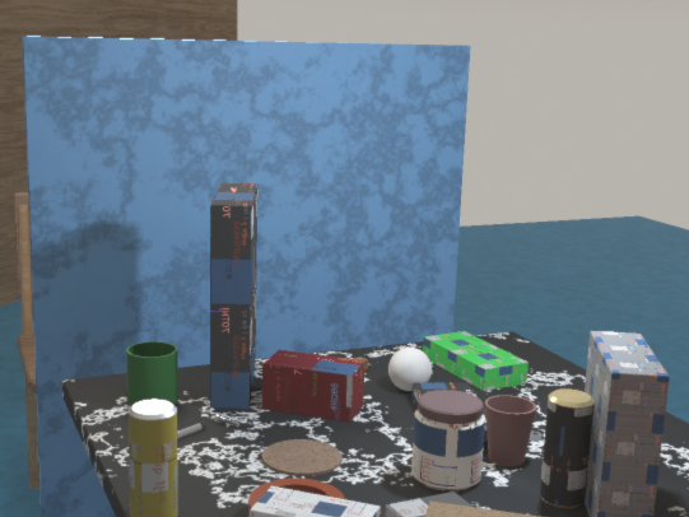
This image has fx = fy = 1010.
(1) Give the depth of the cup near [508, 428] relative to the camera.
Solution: roughly 129 cm
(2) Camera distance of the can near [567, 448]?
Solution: roughly 118 cm
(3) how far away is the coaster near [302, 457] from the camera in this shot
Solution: roughly 130 cm
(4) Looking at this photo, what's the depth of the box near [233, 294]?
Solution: roughly 143 cm
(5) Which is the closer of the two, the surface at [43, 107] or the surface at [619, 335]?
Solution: the surface at [619, 335]
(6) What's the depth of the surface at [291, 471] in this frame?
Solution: roughly 126 cm
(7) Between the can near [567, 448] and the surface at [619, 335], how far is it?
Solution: roughly 16 cm
